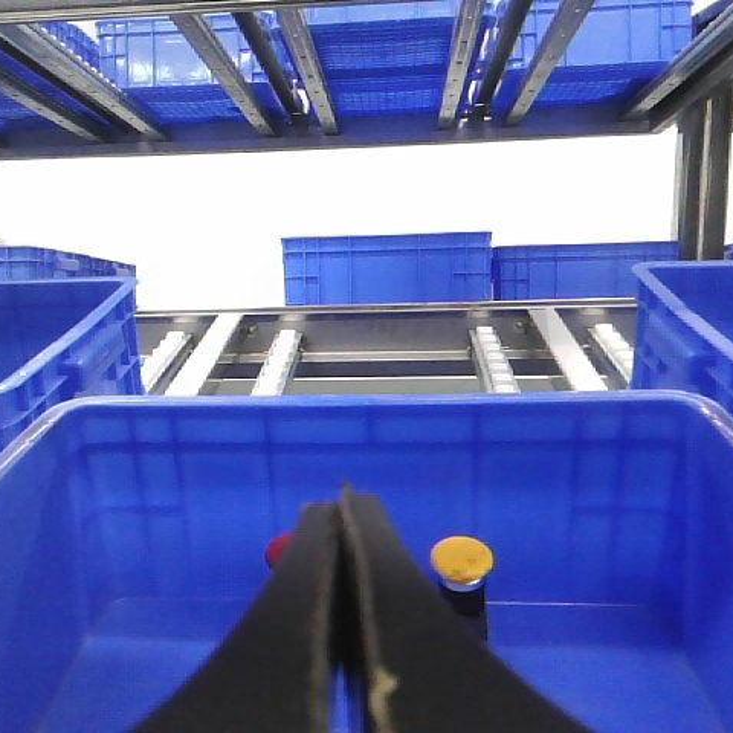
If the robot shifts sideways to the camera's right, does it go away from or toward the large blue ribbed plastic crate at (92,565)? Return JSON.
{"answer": "away from"}
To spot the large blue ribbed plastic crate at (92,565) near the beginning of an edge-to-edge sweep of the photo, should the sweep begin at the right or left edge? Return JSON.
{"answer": "left"}
